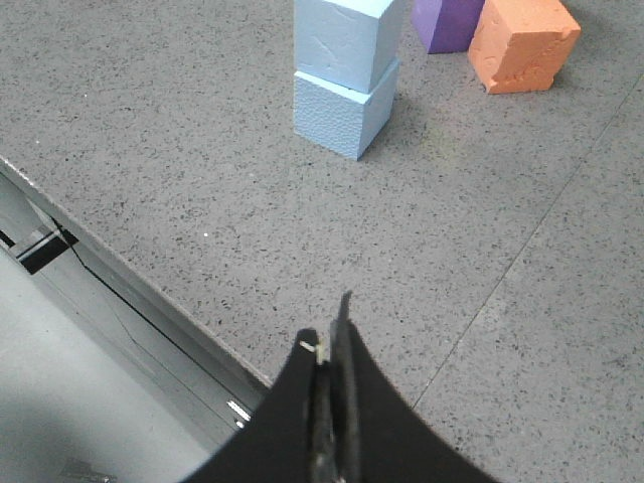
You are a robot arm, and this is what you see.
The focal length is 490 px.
Q1. how far away is the spot at column 205, row 289 from the camera in this shot
Measure in centimetres. Answer in a sentence.
A1. The z-distance from the camera to the spot at column 205, row 289 is 32.4 centimetres.

Q2. nearer the camera? the spot at column 28, row 113 or the spot at column 596, row 434
Answer in a sentence.
A2. In this photo, of the spot at column 28, row 113 and the spot at column 596, row 434, the one closer to the camera is the spot at column 596, row 434.

Q3. From the camera's point of view, which is nearer: the spot at column 366, row 344 or the spot at column 497, row 223? Answer in a sentence.
A3. Weighing the spot at column 366, row 344 against the spot at column 497, row 223 for camera distance, the nearer is the spot at column 366, row 344.

Q4. If you stretched a string from the spot at column 366, row 344 straight to the spot at column 28, row 113, how long would it be in centimetres? Answer in a sentence.
A4. As the crow flies, the spot at column 366, row 344 to the spot at column 28, row 113 is 33.1 centimetres.

Q5. distance the spot at column 205, row 289 and the spot at column 497, row 223
Measure in centimetres. Answer in a sentence.
A5. The spot at column 205, row 289 and the spot at column 497, row 223 are 21.4 centimetres apart.

Q6. Report the depth value at the spot at column 457, row 182. Measure in centimetres. Answer in a sentence.
A6. The distance between the lens and the spot at column 457, row 182 is 38.8 centimetres.

Q7. Quick check: how far is the spot at column 621, row 182 from the spot at column 457, row 182 in centimetres? Answer in a sentence.
A7. The Euclidean distance from the spot at column 621, row 182 to the spot at column 457, row 182 measures 13.2 centimetres.

